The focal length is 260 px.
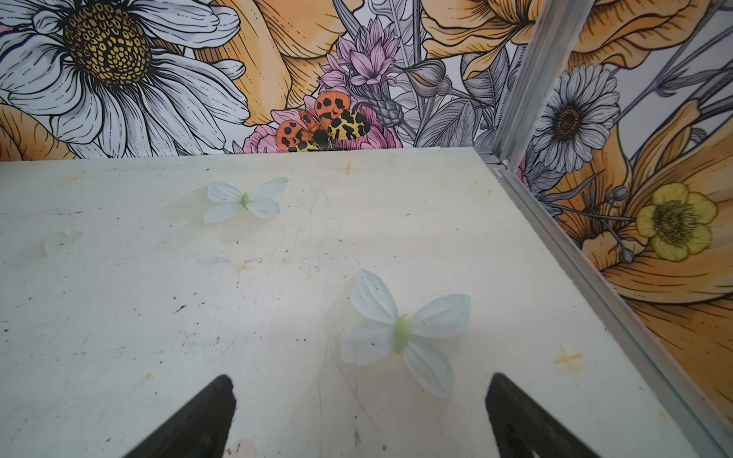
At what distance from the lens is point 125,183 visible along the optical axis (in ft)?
1.152

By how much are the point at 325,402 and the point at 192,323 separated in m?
0.129

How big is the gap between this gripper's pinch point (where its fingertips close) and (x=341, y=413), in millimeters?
97

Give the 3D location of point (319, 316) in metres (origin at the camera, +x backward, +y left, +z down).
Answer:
(-0.219, 0.034, 0.062)

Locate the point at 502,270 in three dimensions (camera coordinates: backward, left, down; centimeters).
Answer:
(-25.2, -14.0, 2.9)

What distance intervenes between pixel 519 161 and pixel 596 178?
0.140 m

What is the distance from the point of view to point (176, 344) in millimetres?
203

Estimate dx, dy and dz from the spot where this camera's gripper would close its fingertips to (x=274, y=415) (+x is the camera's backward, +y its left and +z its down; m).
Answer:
(-0.075, 0.057, 0.058)

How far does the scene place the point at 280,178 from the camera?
0.359 metres

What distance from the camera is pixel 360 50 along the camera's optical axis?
355 millimetres

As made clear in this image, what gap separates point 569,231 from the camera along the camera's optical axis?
0.354 meters

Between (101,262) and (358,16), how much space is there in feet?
1.300

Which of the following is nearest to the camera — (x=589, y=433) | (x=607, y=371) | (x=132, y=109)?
(x=589, y=433)

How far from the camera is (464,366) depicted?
191 mm

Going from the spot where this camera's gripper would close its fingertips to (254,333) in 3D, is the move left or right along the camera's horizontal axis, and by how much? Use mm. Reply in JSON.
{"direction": "left", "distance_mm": 87}

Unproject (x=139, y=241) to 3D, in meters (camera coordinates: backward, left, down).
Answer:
(-0.280, 0.240, 0.002)

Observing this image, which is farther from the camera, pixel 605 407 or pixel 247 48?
pixel 247 48

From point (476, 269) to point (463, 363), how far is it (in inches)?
3.61

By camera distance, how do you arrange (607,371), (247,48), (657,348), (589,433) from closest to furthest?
(589,433)
(607,371)
(657,348)
(247,48)

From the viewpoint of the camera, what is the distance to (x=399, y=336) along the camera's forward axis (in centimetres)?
20.7

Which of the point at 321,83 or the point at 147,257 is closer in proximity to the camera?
the point at 147,257

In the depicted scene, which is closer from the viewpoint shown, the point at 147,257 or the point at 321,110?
the point at 147,257

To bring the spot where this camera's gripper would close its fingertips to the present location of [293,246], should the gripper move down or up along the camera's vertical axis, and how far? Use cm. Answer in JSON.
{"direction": "up", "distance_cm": 4.3}

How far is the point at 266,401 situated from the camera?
0.176m

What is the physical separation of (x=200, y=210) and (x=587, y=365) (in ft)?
1.329

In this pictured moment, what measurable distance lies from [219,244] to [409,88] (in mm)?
337

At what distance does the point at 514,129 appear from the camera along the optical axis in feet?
1.361
